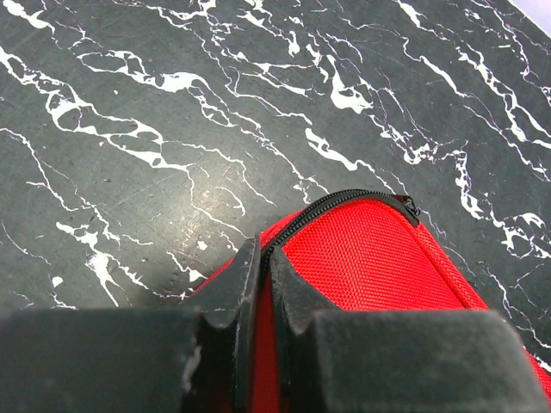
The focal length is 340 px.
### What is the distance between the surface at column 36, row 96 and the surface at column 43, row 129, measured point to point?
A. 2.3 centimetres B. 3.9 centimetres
A.

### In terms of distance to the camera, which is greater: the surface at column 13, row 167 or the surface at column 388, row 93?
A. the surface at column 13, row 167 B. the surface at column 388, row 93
B.

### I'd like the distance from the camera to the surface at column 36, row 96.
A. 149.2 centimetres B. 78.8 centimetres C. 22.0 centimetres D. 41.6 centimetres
C.

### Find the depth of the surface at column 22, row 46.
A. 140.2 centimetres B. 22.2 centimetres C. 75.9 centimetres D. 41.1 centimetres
B.

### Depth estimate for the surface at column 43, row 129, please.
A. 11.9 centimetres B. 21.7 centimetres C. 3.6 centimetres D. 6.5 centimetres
B.

